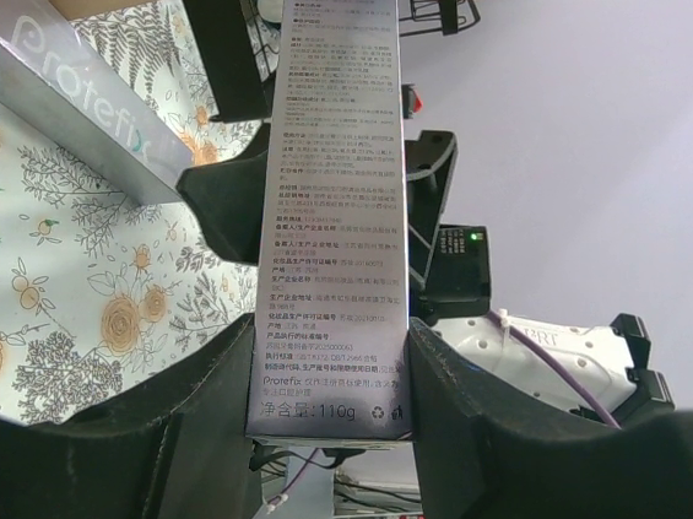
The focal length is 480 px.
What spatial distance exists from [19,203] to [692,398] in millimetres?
887

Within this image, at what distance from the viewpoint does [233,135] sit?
20.96 inches

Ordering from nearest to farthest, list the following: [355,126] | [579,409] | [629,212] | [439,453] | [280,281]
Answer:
[439,453]
[280,281]
[355,126]
[579,409]
[629,212]

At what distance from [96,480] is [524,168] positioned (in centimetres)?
78.9

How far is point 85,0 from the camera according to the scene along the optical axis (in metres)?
0.245

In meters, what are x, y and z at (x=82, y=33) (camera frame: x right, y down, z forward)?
(-0.176, -0.150, 0.315)

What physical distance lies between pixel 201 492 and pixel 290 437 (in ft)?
0.127

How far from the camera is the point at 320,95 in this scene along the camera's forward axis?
158 mm

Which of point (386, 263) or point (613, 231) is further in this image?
point (613, 231)

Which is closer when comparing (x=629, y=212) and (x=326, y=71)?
(x=326, y=71)

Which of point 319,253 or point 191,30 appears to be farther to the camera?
point 191,30

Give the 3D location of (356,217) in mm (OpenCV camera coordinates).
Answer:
(3, -12, 143)

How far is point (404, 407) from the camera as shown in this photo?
0.402 feet

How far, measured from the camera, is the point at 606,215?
0.736 metres

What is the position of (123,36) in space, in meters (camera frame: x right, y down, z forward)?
(-0.167, -0.167, 0.355)

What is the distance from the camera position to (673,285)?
2.374ft

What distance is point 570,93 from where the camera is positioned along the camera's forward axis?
734mm

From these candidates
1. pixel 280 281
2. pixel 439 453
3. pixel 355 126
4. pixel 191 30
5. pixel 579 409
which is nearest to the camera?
pixel 439 453

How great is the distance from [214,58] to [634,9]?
24.94 inches

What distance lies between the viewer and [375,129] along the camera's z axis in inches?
6.08

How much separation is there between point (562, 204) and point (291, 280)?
0.713 m

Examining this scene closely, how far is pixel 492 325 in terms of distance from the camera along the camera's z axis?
16.30 inches

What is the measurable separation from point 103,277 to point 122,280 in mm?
19
